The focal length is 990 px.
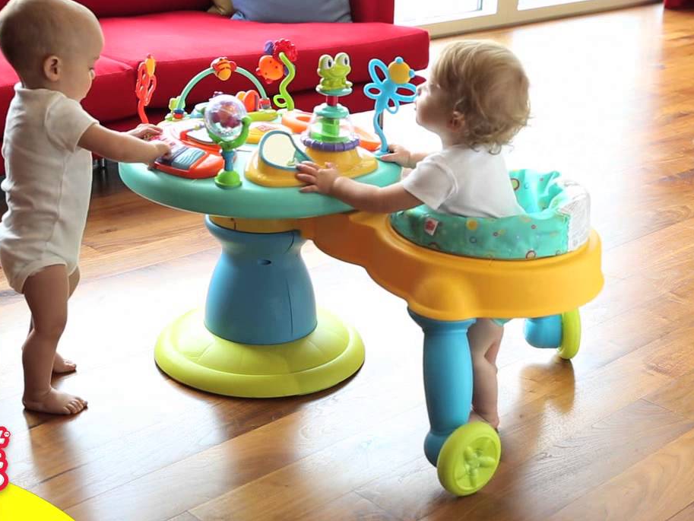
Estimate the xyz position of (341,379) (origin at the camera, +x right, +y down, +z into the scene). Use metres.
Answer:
(-0.01, 0.20, 1.66)

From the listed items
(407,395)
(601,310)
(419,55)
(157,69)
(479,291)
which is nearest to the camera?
(479,291)

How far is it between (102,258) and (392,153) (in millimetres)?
795

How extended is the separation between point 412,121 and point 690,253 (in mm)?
1218

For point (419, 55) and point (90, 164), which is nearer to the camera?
point (90, 164)

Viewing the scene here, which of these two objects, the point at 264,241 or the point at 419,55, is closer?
the point at 264,241

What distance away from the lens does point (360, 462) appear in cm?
144

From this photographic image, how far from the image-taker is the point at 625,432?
1.53 meters

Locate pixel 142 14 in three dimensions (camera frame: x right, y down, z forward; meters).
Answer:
(-0.61, -0.73, 2.94)

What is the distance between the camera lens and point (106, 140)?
55.5 inches

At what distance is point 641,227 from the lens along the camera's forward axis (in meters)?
2.33

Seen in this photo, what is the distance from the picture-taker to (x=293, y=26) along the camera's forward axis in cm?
284

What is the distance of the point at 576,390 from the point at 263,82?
135 centimetres

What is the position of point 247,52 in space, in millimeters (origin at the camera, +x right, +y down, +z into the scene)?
(-250, -521, 2483)

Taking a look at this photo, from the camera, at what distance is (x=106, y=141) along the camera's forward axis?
4.63 feet

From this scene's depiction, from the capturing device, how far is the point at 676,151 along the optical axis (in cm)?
291

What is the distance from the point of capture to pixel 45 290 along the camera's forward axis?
146 cm

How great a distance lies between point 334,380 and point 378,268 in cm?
29

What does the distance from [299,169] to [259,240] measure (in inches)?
6.8

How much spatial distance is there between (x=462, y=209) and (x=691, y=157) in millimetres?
1712

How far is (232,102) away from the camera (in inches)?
55.9

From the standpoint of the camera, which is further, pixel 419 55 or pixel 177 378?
pixel 419 55

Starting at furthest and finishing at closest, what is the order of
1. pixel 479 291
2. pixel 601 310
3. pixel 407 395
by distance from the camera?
pixel 601 310
pixel 407 395
pixel 479 291
